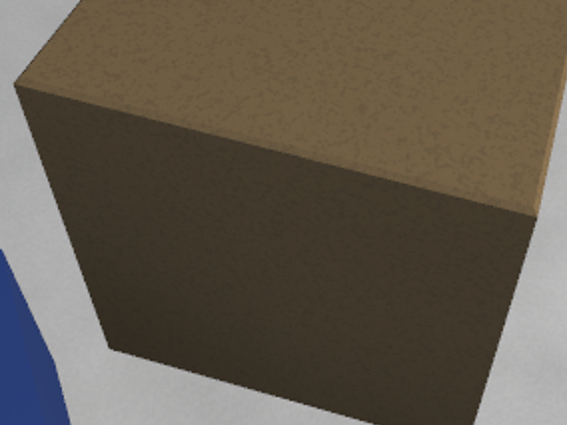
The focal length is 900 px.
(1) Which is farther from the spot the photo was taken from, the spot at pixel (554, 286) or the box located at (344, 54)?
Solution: the spot at pixel (554, 286)
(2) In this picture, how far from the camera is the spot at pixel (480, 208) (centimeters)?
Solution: approximately 11.3 cm
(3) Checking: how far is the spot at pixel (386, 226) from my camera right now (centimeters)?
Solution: approximately 12.3 cm
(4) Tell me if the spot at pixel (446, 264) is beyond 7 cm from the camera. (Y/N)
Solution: Y
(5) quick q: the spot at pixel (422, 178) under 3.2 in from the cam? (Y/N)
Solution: N
